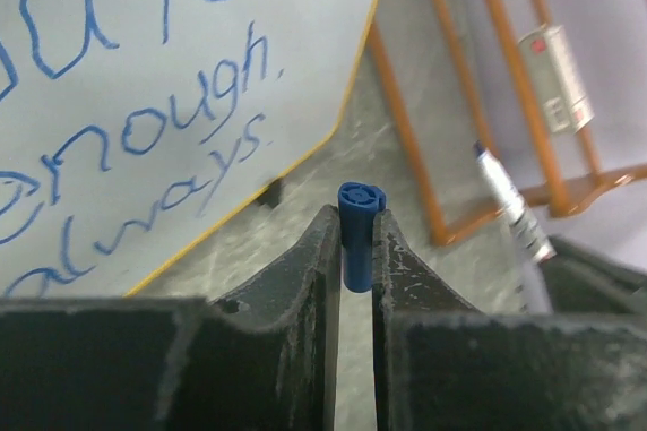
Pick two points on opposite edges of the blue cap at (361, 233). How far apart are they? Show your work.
Real size ≈ 3.5 cm
Edge pixels: (361, 183), (361, 292)
Size in pixels = 292 - 183 = 109 px
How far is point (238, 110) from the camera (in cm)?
30.7
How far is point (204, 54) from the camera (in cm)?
24.9
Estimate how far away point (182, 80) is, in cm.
24.7
